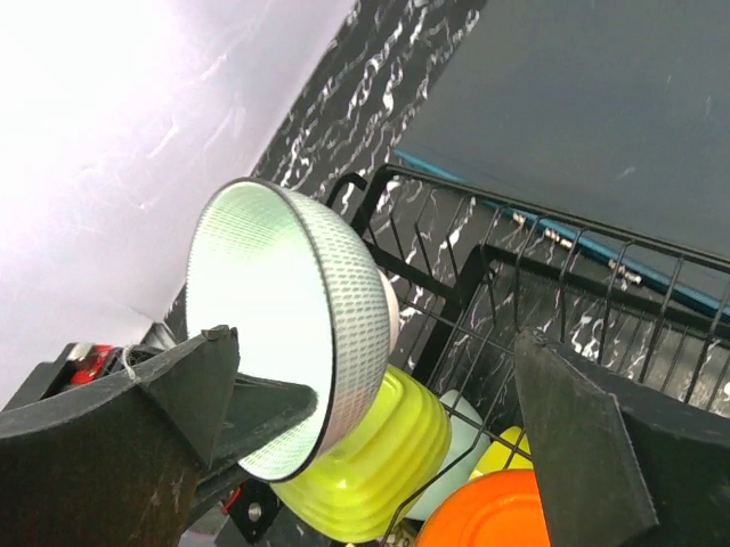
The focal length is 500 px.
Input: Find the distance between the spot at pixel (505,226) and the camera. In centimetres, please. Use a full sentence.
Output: From the lens, the spot at pixel (505,226) is about 53 cm away.
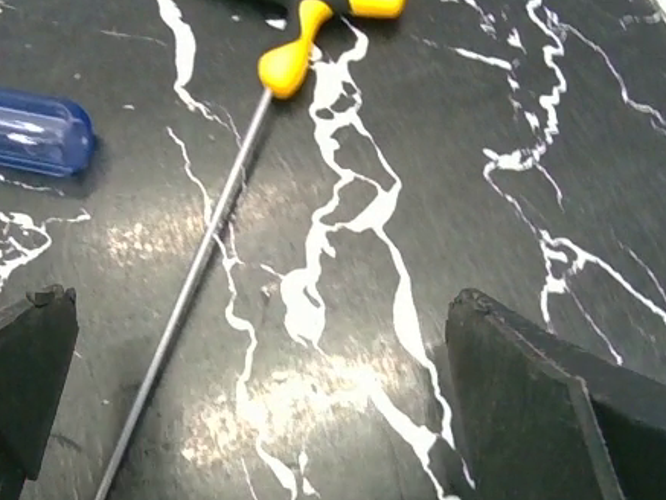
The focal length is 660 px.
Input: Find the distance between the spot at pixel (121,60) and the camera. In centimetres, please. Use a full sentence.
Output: From the lens, the spot at pixel (121,60) is about 21 cm away.
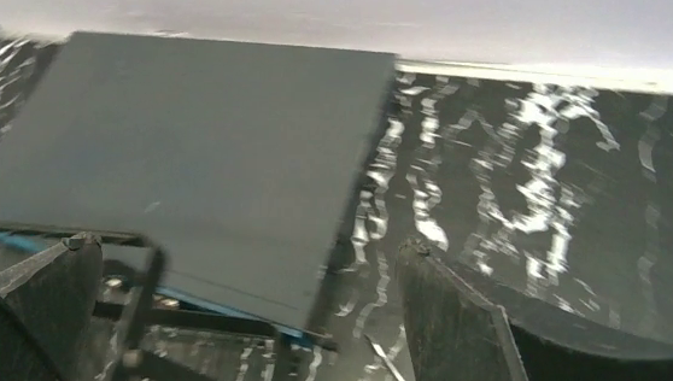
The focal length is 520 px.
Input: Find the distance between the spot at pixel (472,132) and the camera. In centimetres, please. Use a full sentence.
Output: From the lens, the spot at pixel (472,132) is about 52 cm away.
